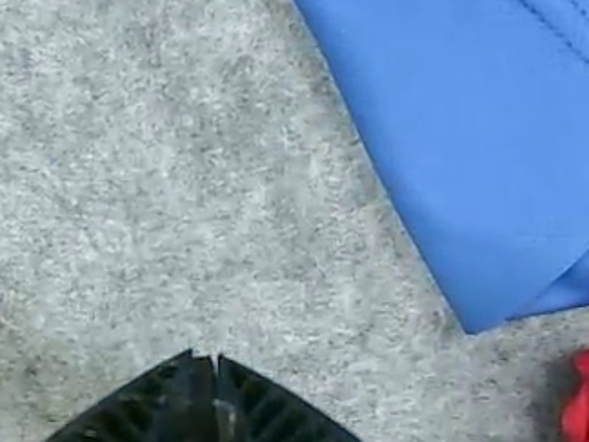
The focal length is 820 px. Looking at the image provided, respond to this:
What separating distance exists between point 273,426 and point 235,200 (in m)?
0.104

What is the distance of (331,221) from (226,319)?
0.136ft

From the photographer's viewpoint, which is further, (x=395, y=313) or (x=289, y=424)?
(x=395, y=313)

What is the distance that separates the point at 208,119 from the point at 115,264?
49mm

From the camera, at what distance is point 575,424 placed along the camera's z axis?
21.4 cm

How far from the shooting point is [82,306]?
0.743 ft

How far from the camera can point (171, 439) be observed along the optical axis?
11.8 centimetres

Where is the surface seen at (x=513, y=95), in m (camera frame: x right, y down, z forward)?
(0.049, -0.028, 0.190)

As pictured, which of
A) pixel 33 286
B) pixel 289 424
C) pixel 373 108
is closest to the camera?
pixel 289 424

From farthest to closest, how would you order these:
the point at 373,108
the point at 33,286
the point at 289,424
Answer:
the point at 33,286 > the point at 373,108 > the point at 289,424

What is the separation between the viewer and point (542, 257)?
0.201 m

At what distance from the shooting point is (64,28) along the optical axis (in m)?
0.196

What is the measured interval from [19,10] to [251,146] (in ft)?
0.207

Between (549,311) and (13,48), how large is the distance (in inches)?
6.04

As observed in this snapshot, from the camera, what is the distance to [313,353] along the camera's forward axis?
231 mm

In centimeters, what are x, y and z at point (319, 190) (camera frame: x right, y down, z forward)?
(0.6, -0.8, 21.1)

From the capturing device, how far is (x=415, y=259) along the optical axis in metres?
0.219

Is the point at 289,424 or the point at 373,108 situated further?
the point at 373,108

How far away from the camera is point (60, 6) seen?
194 mm

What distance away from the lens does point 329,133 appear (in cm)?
20.5

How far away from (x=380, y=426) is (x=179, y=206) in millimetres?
89

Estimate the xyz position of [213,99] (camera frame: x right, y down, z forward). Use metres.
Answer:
(-0.020, -0.030, 0.202)

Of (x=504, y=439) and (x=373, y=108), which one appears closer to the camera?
(x=373, y=108)
